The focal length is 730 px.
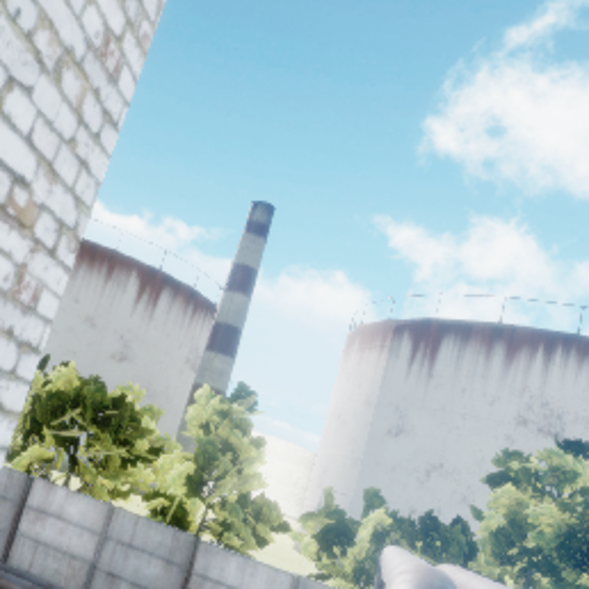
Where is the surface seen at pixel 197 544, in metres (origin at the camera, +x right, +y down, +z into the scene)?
(-3.05, 7.34, 21.70)

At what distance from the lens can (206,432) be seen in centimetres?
2549

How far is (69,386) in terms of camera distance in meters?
28.5

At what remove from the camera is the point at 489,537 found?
1081 inches

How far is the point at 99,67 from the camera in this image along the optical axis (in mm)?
5447

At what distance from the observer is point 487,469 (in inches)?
3250

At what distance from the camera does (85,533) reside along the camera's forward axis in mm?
22043

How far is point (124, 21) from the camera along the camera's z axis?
5.70 m

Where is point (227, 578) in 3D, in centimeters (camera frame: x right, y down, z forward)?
(-213, 808, 2123)

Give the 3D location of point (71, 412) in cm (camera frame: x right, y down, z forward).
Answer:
(-840, 438, 2621)

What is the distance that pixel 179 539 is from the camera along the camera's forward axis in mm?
21815

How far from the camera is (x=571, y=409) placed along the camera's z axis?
82.3 metres
